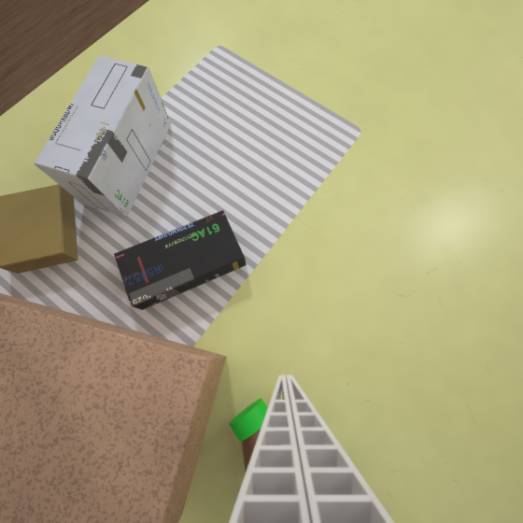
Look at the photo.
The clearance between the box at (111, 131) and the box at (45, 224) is 9 mm.
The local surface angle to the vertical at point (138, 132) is 0°.
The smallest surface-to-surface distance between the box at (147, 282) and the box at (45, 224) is 45 mm.
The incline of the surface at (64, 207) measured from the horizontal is 88°.
